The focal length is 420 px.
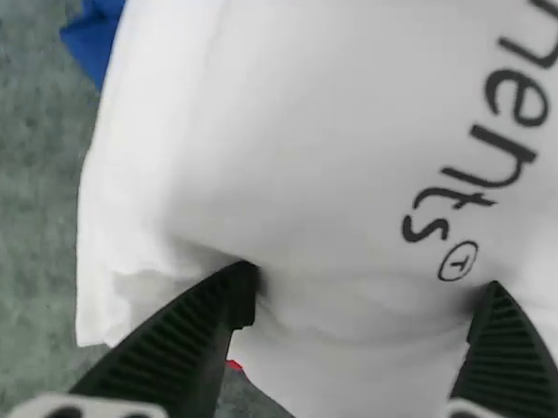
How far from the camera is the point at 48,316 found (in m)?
0.185

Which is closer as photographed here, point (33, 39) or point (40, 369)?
point (33, 39)

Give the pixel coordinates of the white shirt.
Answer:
[303,136]

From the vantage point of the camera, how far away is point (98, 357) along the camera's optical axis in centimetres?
19.0

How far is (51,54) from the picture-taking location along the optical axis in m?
0.158

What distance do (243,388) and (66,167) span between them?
121 mm

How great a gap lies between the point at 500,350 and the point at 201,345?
6.4cm

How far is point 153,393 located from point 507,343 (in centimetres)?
7.5

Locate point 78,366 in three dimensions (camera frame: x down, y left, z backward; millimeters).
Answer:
(70, 89, -191)

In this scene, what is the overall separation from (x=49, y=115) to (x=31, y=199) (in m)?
0.035

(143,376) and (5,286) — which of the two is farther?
(5,286)

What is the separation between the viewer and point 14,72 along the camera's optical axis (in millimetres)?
160

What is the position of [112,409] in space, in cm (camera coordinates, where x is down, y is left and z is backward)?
(3.4, 2.8, -7.3)

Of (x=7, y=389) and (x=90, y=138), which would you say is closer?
(x=90, y=138)

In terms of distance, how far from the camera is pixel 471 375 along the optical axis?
0.087 meters

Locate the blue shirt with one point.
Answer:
[95,23]

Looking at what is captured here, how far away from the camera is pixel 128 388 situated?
3.20 inches

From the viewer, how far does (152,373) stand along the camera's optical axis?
8.5 cm

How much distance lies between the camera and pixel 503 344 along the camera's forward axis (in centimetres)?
9.2
